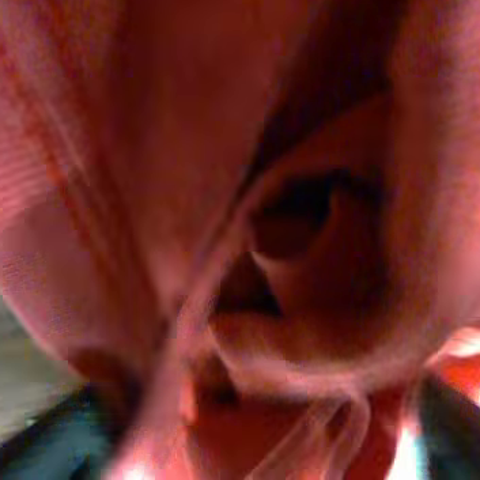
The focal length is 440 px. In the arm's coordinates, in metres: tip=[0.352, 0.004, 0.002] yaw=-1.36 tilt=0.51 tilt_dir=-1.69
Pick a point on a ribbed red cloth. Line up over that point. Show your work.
Ribbed red cloth: at (65, 110)
Spot straight below the gripper: (242, 363)
Offset right in the image ~ -0.023 m
Offset up in the image ~ 0.063 m
Image right, in the arm's axes = (cos(yaw), sin(yaw)) = (cos(-1.36), sin(-1.36)) = (0.209, -0.978)
Image up, in the arm's axes = (-sin(yaw), cos(yaw)) = (0.978, 0.209)
Move = offset right * image right + offset up * image up = -0.023 * (0.209, -0.978) + 0.063 * (0.978, 0.209) = (0.057, 0.036) m
New position = tip + move = (0.352, 0.004) + (0.057, 0.036) = (0.409, 0.040) m
Distance to move = sqrt(0.057**2 + 0.036**2) = 0.067 m
Lined up before the move (within 0.02 m)? 0.067 >= 0.02, so no
